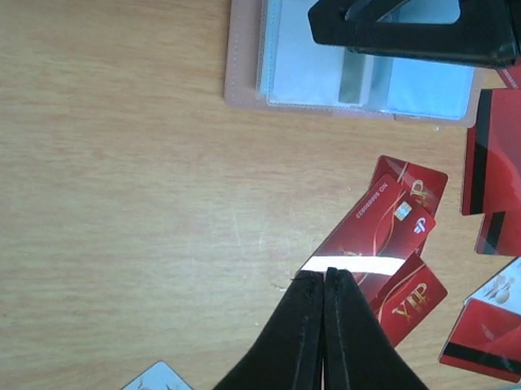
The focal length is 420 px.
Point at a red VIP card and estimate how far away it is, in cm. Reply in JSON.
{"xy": [492, 342], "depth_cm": 31.6}
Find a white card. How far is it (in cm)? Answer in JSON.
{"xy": [160, 385], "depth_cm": 23.4}
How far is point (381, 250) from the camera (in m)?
0.265
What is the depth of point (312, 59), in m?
0.216
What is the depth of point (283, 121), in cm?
22.8
